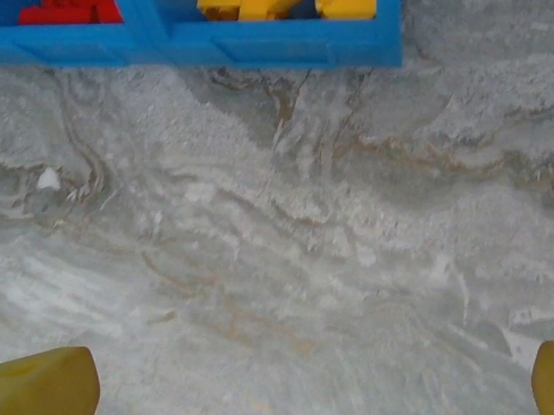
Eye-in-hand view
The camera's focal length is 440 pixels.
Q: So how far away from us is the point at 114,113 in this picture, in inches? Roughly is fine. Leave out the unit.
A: 14
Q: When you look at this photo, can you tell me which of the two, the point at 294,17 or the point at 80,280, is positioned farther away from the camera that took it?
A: point at 80,280
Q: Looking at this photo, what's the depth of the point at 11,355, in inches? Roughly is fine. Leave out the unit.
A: 14
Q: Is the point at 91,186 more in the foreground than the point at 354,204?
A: no
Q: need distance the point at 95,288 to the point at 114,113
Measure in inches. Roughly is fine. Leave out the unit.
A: 5
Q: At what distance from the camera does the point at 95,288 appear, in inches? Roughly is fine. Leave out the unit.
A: 13
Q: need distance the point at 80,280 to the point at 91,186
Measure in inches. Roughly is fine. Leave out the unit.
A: 3
